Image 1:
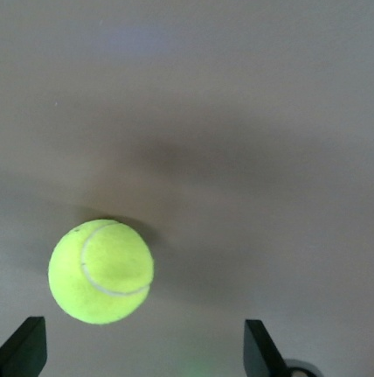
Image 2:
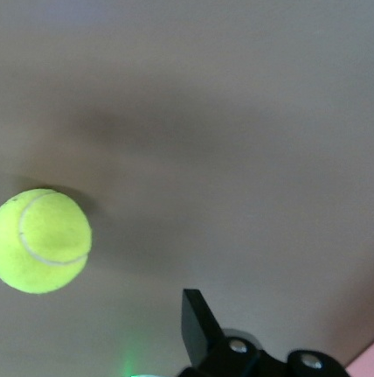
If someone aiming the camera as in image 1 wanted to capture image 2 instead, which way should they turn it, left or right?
right

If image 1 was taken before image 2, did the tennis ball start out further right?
yes

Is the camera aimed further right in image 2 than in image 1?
yes

